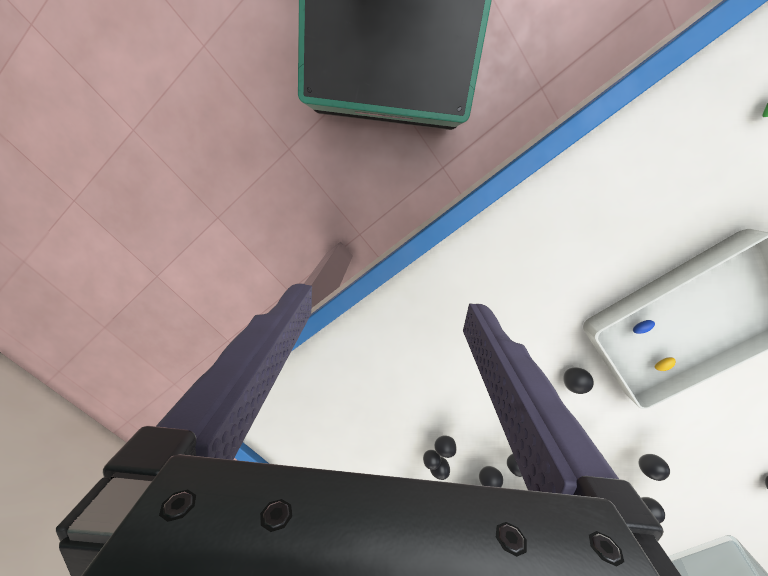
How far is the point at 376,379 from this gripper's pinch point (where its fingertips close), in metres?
0.253

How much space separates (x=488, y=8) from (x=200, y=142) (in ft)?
2.823

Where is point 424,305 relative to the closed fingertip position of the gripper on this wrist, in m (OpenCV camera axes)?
(0.043, 0.009, 0.192)

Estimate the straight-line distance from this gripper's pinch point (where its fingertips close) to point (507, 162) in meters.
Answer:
0.247

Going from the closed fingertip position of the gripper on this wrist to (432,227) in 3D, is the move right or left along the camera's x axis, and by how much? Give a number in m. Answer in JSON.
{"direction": "right", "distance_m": 0.045}

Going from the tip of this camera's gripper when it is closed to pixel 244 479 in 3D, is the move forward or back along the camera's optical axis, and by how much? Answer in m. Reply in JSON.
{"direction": "back", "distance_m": 0.114}

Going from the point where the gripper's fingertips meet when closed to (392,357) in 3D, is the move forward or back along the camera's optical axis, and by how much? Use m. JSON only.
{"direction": "forward", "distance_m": 0.218}

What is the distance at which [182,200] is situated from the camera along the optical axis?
105.6 cm

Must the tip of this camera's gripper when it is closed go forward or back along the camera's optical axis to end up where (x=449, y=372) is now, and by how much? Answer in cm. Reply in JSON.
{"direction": "forward", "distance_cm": 22.4}

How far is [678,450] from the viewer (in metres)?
0.427

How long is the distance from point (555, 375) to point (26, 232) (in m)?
1.654

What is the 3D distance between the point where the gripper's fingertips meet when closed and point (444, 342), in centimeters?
22.6

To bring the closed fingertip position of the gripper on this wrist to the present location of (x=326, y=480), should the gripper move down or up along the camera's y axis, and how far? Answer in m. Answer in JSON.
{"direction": "down", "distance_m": 0.023}

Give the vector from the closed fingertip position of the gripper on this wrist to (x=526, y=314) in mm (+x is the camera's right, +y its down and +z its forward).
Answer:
(158, 19, 192)

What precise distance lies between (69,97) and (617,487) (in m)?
1.463

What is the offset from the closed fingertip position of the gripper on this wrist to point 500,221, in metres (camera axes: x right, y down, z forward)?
(0.115, -0.078, 0.155)

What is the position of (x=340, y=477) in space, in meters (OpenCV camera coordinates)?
(-0.008, 0.034, 0.056)

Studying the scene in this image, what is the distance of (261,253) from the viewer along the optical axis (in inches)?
43.91

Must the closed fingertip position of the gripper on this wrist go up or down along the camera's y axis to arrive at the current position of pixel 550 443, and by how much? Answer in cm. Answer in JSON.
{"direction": "down", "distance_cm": 3.0}

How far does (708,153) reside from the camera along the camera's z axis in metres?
0.294
